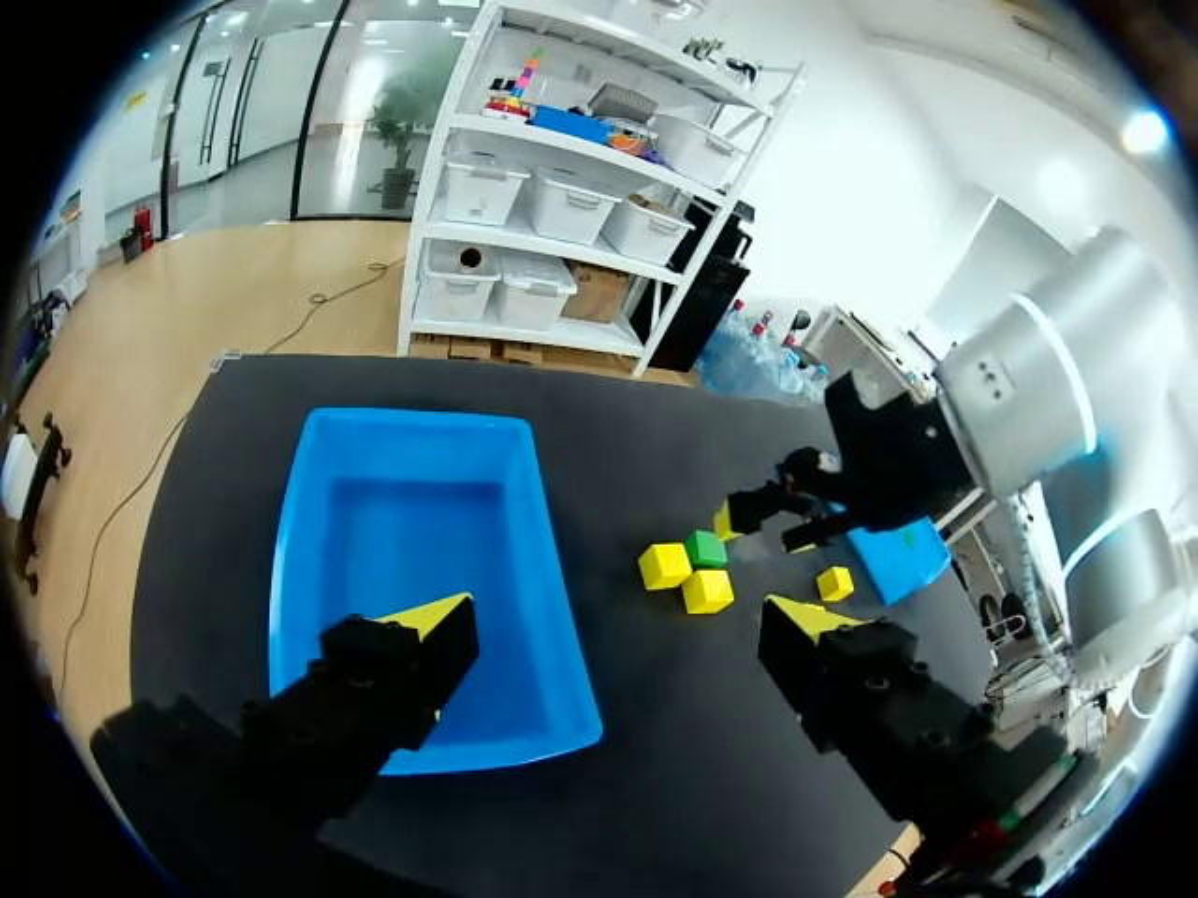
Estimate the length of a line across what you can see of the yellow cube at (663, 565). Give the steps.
Physical size ≈ 3.9 cm
Edge pixels: (641, 569), (687, 562)
Apparent size = √((687 - 641)² + (569 - 562)²) = 47 px
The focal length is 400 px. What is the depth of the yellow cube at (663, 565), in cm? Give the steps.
Distance = focal length × physical size / apparent size = 400 × 3.9 / 47 = 33.2 cm
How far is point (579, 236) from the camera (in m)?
1.279
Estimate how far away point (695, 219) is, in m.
1.551
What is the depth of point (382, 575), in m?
0.237
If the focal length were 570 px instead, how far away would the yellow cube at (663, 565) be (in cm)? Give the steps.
Distance = focal length × physical size / apparent size = 570 × 3.9 / 47 = 47.3 cm
